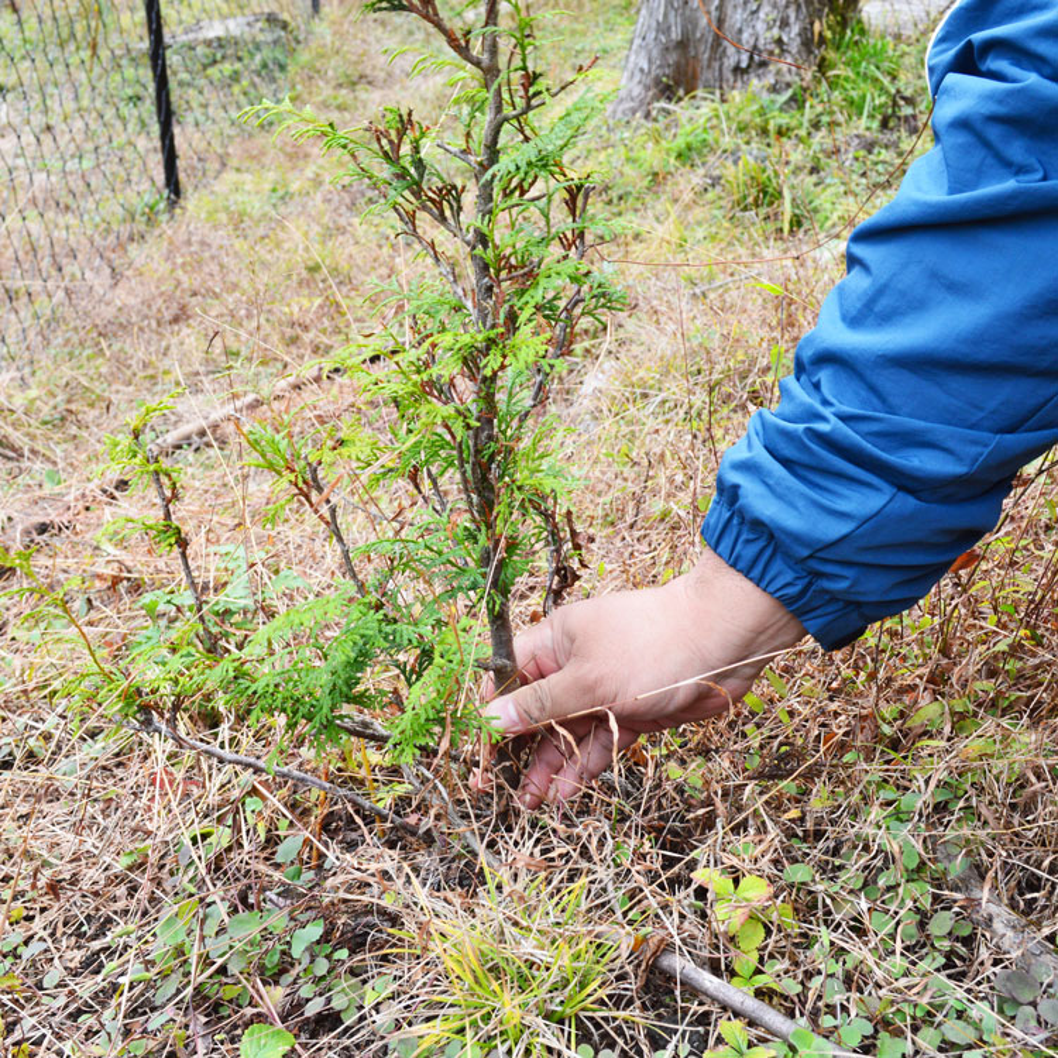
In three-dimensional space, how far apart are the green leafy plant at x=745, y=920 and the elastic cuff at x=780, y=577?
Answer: 7.2 inches
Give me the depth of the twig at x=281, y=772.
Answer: 26.4 inches
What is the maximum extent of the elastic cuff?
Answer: 3.5 inches
